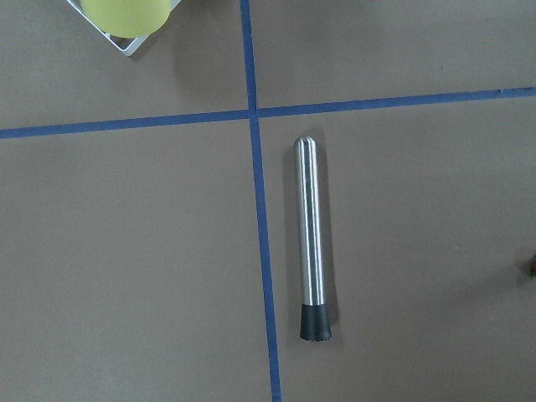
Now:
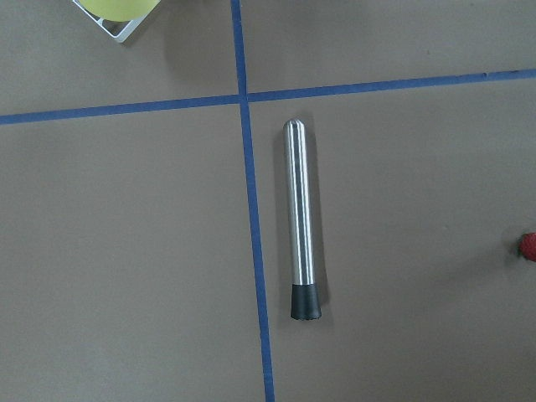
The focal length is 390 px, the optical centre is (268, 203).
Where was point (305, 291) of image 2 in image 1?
[315, 312]
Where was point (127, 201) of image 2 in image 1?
[134, 217]
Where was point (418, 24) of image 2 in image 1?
[432, 39]
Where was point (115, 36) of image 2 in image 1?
[122, 49]
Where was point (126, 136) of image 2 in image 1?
[133, 152]
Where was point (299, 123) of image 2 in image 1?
[310, 140]
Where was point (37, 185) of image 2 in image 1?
[42, 200]
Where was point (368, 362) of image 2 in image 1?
[378, 382]
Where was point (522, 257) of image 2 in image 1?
[534, 277]
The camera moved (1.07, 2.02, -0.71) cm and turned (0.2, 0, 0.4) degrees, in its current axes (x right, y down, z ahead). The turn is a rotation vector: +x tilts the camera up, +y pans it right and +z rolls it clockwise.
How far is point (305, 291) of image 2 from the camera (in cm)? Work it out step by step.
In image 1: (315, 312)
Lens distortion: small
Corrected for the turn = (315, 312) rotated by (-0.2, 0, -0.4) degrees = (316, 313)
Disparity in y = 313 − 291 = 22 px
Pixels from centre = 313 − 203 = 110 px
Depth = (focal length × move down − pixels from centre × move ahead) / disparity = (390 × 2.02 − 110 × (-0.71)) / 22 = (787.8 − (-78.1)) / 22 = 865.9 / 22 = 39.4 cm
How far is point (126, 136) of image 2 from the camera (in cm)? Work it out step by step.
In image 1: (133, 152)
Lens distortion: small
Corrected for the turn = (133, 152) rotated by (-0.2, 0, -0.4) degrees = (133, 154)
Disparity in y = 154 − 136 = 18 px
Pixels from centre = 154 − 203 = -49 px
Depth = (focal length × move down − pixels from centre × move ahead) / disparity = (390 × 2.02 − (-49) × (-0.71)) / 18 = (787.8 − 34.79) / 18 = 753.01 / 18 = 41.8 cm
